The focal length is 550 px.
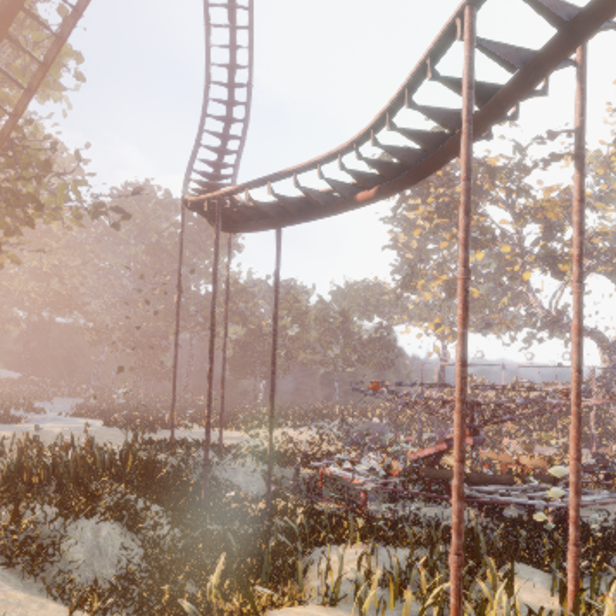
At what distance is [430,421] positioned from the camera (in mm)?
53210

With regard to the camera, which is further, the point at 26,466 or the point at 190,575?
the point at 26,466

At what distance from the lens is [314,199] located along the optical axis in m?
14.8

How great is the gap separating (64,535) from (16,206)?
51.6 feet

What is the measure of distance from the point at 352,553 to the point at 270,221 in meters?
9.39

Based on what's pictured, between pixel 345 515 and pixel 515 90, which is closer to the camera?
pixel 515 90

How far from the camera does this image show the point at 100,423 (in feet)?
109

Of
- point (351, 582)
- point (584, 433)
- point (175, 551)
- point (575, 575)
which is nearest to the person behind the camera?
point (575, 575)

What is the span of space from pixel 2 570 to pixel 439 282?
46022mm

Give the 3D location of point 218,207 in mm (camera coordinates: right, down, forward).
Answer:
(-2726, -2942, 17024)

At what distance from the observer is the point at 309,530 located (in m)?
13.9

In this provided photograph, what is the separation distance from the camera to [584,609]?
31.0 feet

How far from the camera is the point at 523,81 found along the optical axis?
8720 mm

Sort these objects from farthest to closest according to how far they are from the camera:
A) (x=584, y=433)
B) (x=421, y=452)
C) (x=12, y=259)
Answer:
(x=584, y=433) → (x=12, y=259) → (x=421, y=452)

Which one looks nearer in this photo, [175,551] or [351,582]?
[351,582]

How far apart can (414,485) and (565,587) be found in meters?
12.9

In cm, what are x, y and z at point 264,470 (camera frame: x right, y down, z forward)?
(-174, 659, 2165)

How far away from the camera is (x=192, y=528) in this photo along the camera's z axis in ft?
43.8

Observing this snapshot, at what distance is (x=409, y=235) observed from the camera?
8065 centimetres

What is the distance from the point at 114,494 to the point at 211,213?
9970 millimetres

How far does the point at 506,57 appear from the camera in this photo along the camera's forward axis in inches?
343

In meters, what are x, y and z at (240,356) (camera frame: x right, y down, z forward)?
(-8.00, 6.00, 65.07)

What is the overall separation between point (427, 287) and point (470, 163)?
63.3m
